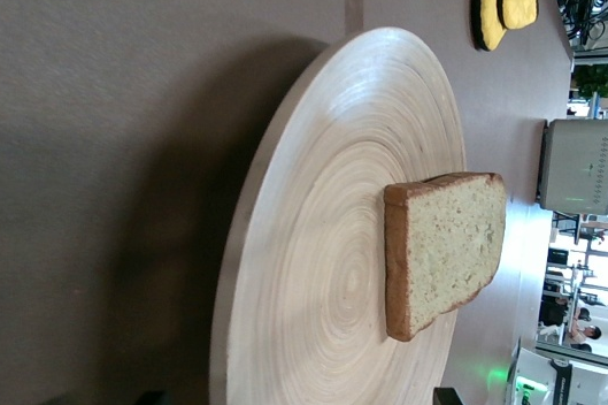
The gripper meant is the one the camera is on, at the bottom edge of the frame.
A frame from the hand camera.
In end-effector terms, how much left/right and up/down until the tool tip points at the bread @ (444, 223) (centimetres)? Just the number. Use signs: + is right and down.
(9.6, -5.1)
